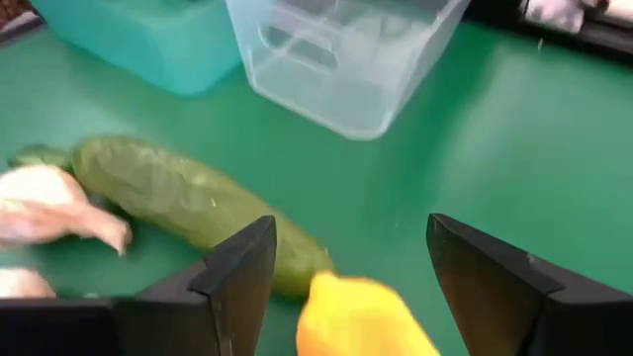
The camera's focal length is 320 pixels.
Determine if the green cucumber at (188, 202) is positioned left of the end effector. Yes.
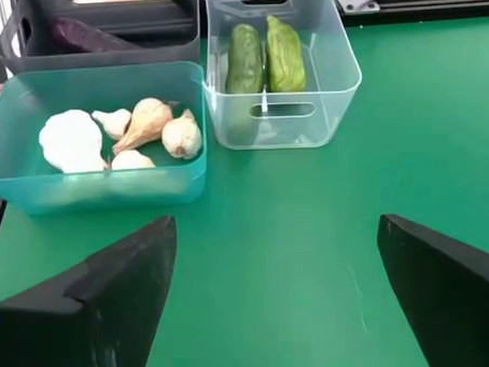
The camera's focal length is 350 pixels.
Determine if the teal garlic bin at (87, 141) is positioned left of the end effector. Yes.
